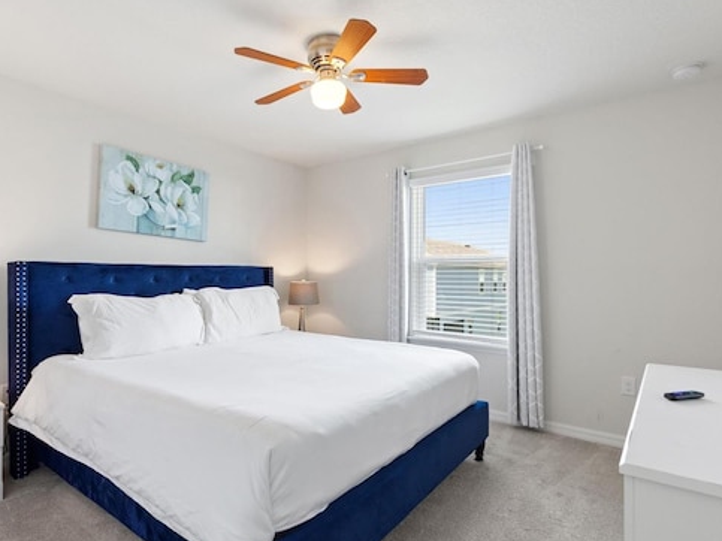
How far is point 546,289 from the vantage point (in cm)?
343

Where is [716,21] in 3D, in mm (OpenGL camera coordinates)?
(1725, 1218, -2246)

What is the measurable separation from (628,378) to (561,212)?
129 centimetres

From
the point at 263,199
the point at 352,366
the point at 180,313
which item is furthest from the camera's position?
the point at 263,199

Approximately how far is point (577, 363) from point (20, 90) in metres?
4.37

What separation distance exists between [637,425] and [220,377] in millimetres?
1653

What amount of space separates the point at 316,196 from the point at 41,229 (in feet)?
9.04

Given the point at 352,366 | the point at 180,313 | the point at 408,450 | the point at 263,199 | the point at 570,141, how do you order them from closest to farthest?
the point at 408,450 → the point at 352,366 → the point at 180,313 → the point at 570,141 → the point at 263,199

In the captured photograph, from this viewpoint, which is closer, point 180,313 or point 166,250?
point 180,313

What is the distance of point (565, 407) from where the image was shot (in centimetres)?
334

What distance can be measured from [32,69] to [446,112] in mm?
2824

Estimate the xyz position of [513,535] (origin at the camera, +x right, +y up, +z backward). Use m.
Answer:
(0.70, -1.24, -2.00)

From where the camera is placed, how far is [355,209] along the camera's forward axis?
4464 mm

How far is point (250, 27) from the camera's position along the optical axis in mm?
2084

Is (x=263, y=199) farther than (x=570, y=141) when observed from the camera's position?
Yes

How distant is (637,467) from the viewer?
103cm

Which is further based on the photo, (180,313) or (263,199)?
(263,199)

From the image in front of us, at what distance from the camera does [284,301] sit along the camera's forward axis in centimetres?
459

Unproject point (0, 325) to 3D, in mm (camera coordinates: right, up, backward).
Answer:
(-2303, -348, -2430)

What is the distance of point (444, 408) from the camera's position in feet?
7.40

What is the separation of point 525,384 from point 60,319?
11.1 feet

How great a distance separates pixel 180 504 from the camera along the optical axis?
4.60 feet

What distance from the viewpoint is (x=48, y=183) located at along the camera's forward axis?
2.68m
